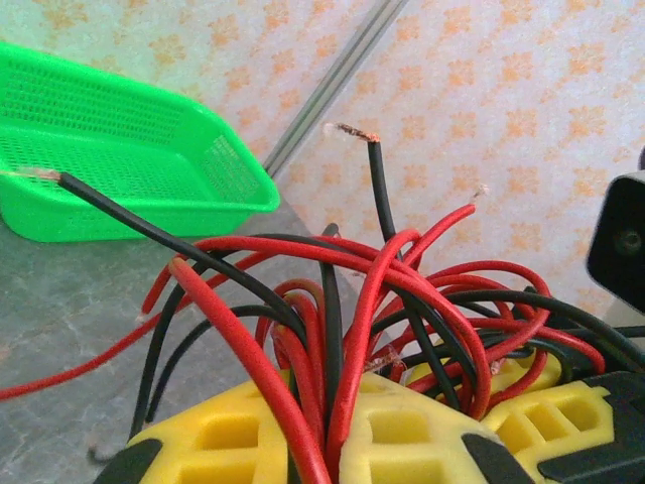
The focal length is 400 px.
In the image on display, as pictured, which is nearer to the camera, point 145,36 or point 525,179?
point 145,36

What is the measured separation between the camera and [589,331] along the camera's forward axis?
138 millimetres

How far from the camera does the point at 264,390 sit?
6.3 cm

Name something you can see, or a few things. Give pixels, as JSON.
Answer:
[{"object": "green basket", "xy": [131, 207]}, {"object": "cables", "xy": [234, 343]}]

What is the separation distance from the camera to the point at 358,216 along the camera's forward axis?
0.832 metres

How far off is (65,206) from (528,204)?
650 millimetres

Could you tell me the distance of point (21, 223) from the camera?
38.9 cm

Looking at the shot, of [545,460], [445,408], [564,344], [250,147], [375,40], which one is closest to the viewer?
[445,408]

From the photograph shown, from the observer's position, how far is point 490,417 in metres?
0.113

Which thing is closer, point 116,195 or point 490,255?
point 116,195

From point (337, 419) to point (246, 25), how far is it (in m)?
0.690

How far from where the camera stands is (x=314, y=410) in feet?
0.238

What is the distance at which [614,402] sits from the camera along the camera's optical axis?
0.115 meters

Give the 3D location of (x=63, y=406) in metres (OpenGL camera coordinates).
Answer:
(-0.211, -0.136, -0.327)

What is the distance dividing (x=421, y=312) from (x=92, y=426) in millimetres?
344

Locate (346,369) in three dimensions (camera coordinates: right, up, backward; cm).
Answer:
(0.5, -2.3, -7.3)

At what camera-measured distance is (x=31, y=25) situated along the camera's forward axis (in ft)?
1.523

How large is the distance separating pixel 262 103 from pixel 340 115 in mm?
168
